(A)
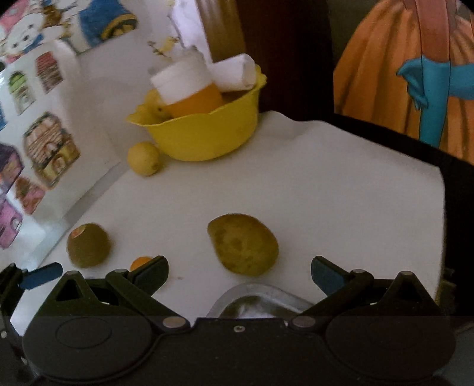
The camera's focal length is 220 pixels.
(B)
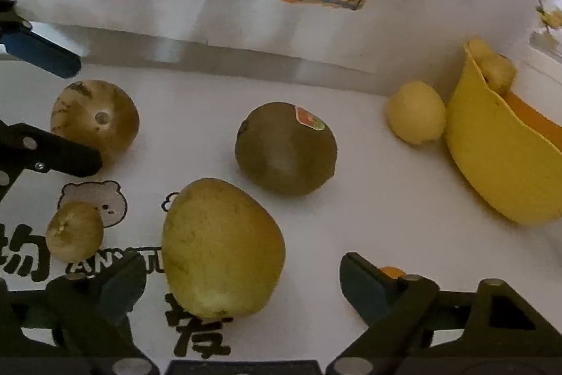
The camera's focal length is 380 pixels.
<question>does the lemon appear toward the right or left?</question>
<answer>right</answer>
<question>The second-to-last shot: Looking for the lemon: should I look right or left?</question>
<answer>left</answer>
